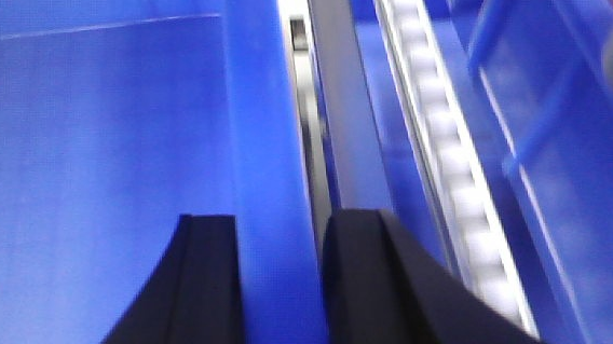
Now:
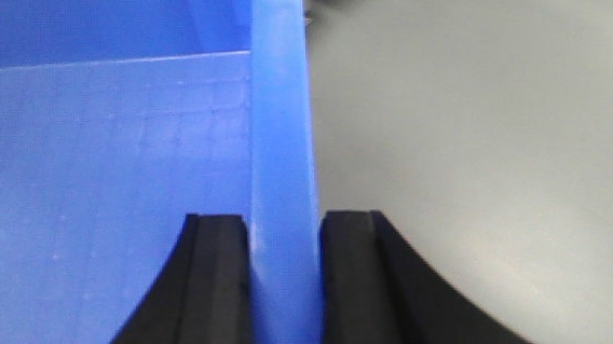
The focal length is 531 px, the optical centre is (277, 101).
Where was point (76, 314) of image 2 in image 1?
[88, 316]
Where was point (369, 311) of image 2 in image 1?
on the gripper
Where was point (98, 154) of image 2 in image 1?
[102, 150]
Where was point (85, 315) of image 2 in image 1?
[98, 317]
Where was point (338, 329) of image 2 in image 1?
on the gripper
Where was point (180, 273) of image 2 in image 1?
on the gripper
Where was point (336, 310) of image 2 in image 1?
on the gripper
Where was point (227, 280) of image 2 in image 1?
on the gripper
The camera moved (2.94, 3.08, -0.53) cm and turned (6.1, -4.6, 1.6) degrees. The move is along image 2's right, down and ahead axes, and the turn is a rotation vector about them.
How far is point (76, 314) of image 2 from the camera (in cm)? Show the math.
Match in image 1: (88, 316)
Lens distortion: small
Without the rotation = (88, 316) rotated by (-6.1, 4.6, -1.6) degrees = (134, 383)
Disparity in y = 383 - 314 = 69 px
Pixels from centre = 383 - 101 = 282 px
Depth = (focal length · move down - pixels from centre · move ahead) / disparity = (531 · 3.08 - 282 · (-0.53)) / 69 = (1635.48 - (-149.46)) / 69 = 1784.94 / 69 = 25.9 cm
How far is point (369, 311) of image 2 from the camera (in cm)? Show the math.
Match in image 1: it moves with the camera, so can't triangulate
Estimated depth ≈ 8.3 cm
